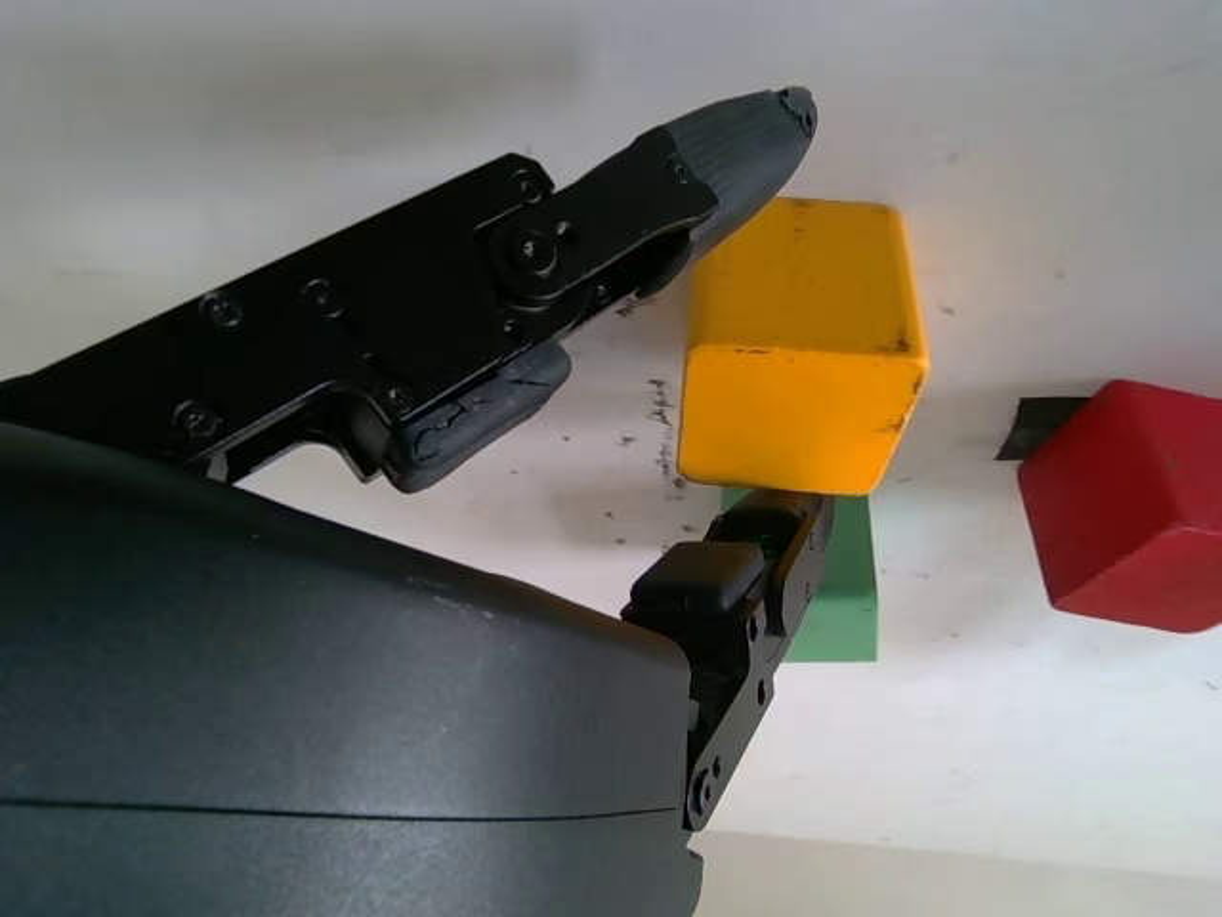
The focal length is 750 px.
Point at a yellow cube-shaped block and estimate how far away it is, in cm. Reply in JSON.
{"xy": [808, 362], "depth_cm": 13.9}
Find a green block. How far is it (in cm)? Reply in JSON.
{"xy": [837, 631], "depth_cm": 22.2}
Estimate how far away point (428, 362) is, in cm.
8.3
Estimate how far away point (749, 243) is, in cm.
15.7
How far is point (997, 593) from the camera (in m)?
0.298
